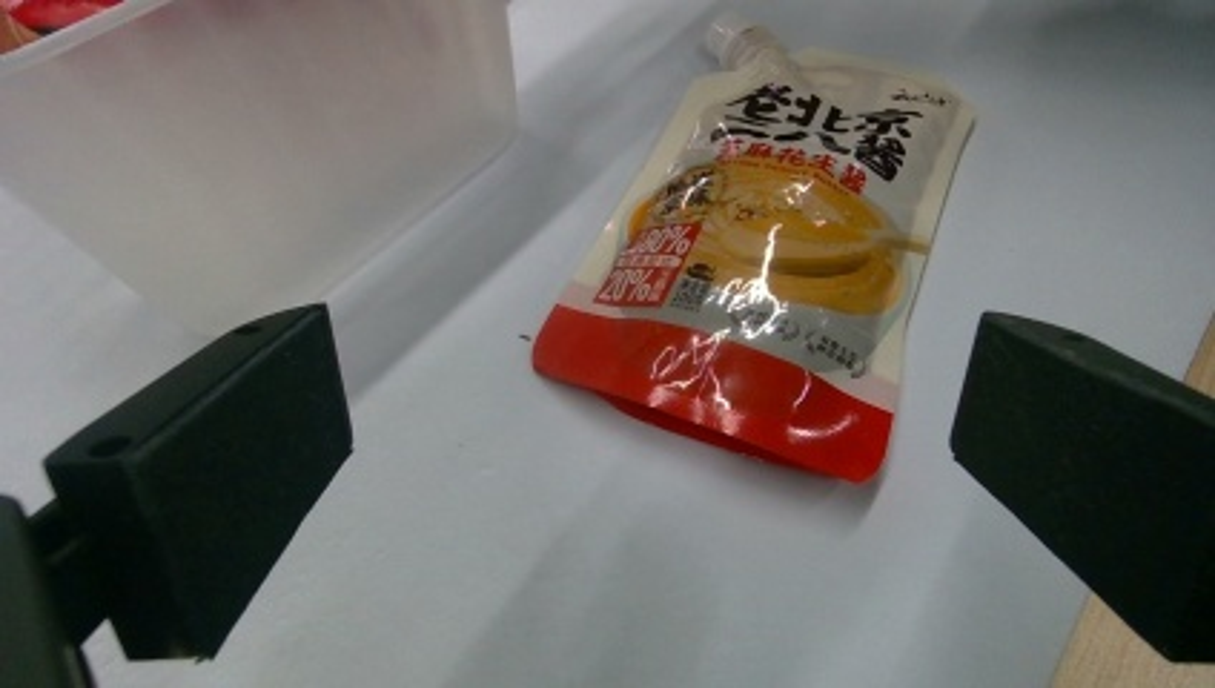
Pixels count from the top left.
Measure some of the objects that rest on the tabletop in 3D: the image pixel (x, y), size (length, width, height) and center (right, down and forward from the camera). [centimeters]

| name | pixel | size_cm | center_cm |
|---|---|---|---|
| sauce pouch | [752, 290] | [15.6, 9.2, 2.1] | [5.0, -4.1, 18.5] |

